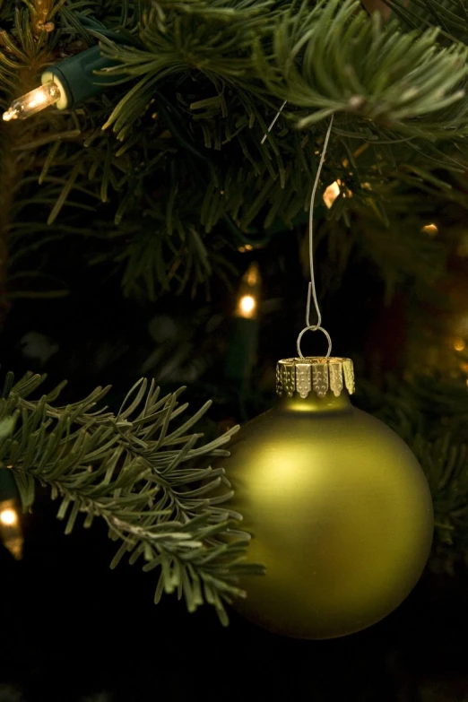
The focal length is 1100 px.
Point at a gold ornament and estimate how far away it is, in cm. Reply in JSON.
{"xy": [326, 508], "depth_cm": 28.4}
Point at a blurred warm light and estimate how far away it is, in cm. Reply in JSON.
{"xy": [248, 293], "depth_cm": 38.4}
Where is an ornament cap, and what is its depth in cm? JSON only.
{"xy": [314, 376], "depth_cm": 30.3}
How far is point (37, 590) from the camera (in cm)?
36.8
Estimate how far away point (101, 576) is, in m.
0.378
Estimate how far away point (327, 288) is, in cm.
39.6
